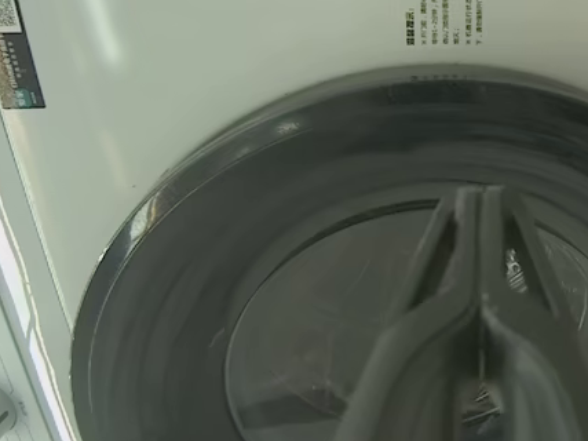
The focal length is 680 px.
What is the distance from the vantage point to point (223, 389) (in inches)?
21.08

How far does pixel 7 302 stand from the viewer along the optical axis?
22.86 inches

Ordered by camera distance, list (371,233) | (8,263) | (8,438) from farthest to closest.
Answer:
(8,438), (8,263), (371,233)

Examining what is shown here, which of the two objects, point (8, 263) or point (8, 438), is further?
point (8, 438)

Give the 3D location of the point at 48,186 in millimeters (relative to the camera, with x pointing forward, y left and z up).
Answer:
(498, 149, 22)

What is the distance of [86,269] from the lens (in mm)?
515

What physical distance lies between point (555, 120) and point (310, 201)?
163 millimetres

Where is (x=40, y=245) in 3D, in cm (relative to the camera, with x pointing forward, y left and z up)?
(52.7, 16.1, -1.6)

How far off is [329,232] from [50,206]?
0.18 metres

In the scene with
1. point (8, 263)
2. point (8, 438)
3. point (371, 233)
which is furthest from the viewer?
point (8, 438)

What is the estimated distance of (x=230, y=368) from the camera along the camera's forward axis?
53.1 centimetres

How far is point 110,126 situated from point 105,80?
0.094 feet

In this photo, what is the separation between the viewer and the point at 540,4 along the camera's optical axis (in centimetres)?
39.1

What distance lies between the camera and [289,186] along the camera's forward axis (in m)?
0.44

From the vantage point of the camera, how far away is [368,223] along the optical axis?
0.47 meters

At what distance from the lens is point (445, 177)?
17.01 inches

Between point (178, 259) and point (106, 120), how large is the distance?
9.6cm

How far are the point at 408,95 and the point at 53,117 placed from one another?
21.8 cm

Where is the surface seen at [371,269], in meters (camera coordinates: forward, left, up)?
(0.488, -0.053, -0.034)

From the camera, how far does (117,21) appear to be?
0.44 metres

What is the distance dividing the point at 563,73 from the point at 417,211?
5.17 inches

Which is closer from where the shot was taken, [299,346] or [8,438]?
[299,346]
